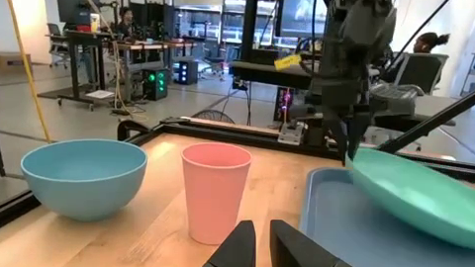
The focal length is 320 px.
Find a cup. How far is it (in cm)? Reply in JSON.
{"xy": [212, 192], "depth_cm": 34.9}
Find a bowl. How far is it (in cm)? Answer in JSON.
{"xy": [84, 172], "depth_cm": 45.5}
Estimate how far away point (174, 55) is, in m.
4.91
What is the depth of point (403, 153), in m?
0.73
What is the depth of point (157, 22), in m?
4.24
